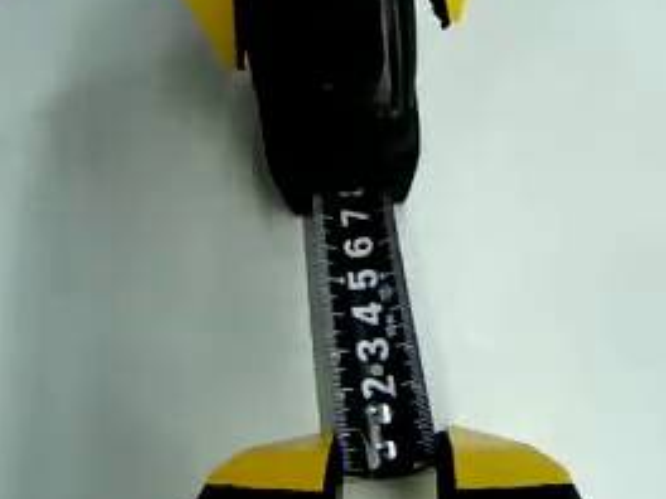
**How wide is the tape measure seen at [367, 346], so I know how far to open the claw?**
Roughly 24 millimetres

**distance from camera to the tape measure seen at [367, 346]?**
Roughly 127 millimetres

